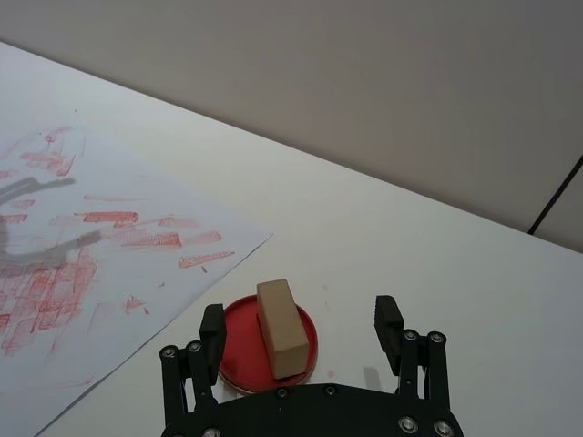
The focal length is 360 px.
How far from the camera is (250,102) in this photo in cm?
43.2

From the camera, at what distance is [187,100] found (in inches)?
18.90

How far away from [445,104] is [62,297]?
346 millimetres

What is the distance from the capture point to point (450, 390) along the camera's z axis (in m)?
0.225

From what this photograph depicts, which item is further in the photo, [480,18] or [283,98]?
[283,98]

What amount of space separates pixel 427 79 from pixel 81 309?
0.331m

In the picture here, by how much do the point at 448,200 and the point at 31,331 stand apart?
37.5cm

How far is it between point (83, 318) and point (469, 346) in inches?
10.38

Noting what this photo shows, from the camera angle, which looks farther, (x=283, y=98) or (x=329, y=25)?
(x=283, y=98)

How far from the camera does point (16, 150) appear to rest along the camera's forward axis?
0.363 metres

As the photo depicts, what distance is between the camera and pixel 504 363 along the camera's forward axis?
0.243 meters

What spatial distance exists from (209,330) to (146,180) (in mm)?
239

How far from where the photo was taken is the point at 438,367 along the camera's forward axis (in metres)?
0.140

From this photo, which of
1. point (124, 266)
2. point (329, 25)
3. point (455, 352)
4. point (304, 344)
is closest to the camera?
point (304, 344)

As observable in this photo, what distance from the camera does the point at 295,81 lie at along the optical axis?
387mm

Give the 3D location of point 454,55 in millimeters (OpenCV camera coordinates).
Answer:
(138, -138, 298)

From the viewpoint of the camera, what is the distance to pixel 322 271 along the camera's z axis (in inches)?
11.59

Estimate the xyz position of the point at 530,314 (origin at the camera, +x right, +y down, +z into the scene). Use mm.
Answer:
(186, 74, 275)

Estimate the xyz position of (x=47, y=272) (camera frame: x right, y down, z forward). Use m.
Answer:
(-0.173, 0.039, 0.255)

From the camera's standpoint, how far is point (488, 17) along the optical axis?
0.893 ft

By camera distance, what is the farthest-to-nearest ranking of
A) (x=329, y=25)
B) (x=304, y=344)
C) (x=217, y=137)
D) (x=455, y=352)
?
(x=217, y=137)
(x=329, y=25)
(x=455, y=352)
(x=304, y=344)

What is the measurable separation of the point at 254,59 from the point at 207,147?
4.35 inches

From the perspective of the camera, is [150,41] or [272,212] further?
[150,41]
